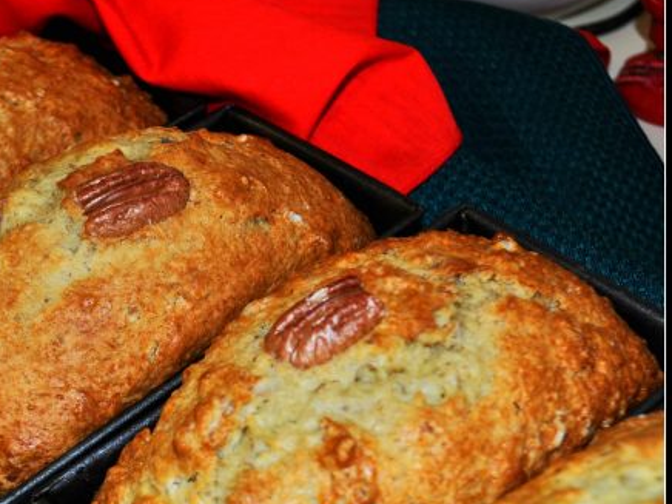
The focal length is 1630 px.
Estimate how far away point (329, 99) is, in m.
0.506
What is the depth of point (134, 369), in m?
0.424
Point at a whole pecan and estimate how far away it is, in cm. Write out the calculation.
Position in the image: (324, 324)
Edge pixels: (270, 353), (373, 296)
Span in pixels = √((373 − 270)² + (353 − 296)²) = 118 px
Actual span ≈ 2.8 cm
Depth = focal length × actual span ÷ span in pixels = 1630 × 2.8 ÷ 118 = 38.7 cm
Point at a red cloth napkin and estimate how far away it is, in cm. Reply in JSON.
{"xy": [165, 39], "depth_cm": 53.3}
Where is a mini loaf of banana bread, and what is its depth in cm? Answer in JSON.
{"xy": [356, 436], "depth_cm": 36.5}
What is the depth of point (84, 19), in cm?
55.8
